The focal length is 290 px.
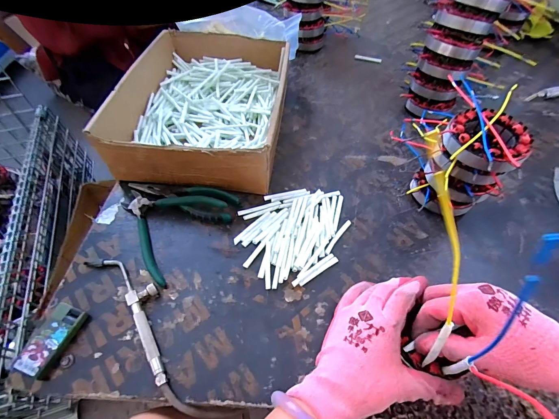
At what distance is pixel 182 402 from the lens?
27.3 centimetres

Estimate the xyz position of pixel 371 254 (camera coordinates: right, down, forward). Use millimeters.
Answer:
(118, 58, 368)

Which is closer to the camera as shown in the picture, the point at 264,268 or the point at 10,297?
the point at 264,268

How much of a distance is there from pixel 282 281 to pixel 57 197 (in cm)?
77.2

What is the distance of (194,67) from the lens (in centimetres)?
55.3

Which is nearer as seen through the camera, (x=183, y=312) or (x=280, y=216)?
(x=183, y=312)

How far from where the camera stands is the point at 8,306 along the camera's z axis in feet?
1.75

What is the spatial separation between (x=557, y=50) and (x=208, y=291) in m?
0.99

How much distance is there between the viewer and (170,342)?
305 mm

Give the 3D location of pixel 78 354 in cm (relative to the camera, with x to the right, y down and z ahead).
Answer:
(-20.5, 14.8, 29.4)

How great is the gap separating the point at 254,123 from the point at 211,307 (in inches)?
12.76

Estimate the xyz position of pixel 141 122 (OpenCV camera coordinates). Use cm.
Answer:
(-22.2, -14.1, 46.5)

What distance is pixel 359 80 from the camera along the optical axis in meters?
0.63

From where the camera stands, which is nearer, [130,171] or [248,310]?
[248,310]

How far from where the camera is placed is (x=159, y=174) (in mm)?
413

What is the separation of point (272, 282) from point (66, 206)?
77.0 cm

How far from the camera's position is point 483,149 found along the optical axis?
0.31m

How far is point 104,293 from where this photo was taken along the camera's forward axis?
0.33 meters

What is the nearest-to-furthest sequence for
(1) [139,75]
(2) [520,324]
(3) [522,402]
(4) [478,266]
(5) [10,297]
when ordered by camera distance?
(2) [520,324], (3) [522,402], (4) [478,266], (1) [139,75], (5) [10,297]

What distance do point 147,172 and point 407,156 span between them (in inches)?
16.24

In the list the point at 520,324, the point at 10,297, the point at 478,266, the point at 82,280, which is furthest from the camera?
the point at 10,297

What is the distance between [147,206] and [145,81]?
0.23 meters

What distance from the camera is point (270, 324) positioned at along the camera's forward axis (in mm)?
318
